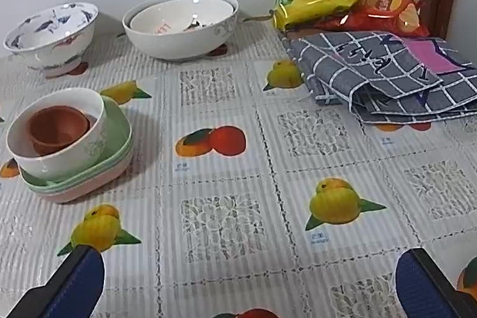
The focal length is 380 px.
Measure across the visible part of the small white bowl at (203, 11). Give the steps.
Physical size ~ 17.2 cm
Edge pixels: (127, 35), (237, 16)
Size in the image = sqrt((237 - 127)**2 + (35 - 16)**2) = 112 px
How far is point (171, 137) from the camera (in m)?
0.459
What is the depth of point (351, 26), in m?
0.620
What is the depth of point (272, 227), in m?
0.358
